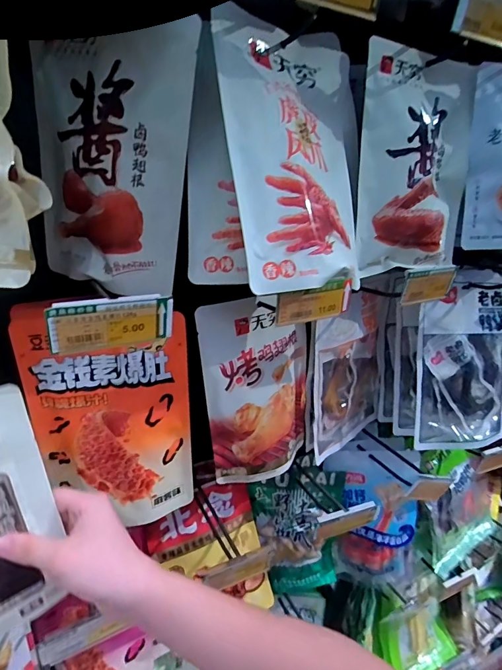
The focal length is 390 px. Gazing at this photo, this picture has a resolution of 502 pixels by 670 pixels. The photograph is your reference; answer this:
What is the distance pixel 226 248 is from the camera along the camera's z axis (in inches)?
15.44

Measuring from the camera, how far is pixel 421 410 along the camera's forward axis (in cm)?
61.8

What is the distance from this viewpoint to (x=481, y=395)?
2.047ft

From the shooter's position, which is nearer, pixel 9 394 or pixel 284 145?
pixel 9 394

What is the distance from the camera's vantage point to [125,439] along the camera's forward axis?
0.431m

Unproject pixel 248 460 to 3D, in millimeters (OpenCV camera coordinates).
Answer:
(-3, 165, 516)

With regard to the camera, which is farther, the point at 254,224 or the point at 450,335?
the point at 450,335

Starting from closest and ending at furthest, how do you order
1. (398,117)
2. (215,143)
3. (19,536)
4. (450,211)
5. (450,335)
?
(19,536), (215,143), (398,117), (450,211), (450,335)

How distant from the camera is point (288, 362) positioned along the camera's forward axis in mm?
520

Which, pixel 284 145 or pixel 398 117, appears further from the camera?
pixel 398 117

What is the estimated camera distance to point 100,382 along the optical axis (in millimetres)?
419

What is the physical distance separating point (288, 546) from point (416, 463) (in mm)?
268

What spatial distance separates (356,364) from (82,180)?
1.464 ft

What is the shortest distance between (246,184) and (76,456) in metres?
0.337

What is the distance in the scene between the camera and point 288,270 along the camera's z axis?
1.148ft

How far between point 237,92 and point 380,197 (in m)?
0.209

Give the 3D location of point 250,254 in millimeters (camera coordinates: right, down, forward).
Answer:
(0, -70, 337)

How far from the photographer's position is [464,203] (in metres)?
0.524

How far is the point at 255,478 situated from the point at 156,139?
0.418m

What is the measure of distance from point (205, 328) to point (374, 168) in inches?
10.51

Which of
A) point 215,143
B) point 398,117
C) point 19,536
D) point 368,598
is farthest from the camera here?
point 368,598

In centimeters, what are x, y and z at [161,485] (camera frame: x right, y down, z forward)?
(-10.5, 17.6, 45.8)

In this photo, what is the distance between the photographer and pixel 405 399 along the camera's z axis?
2.147ft
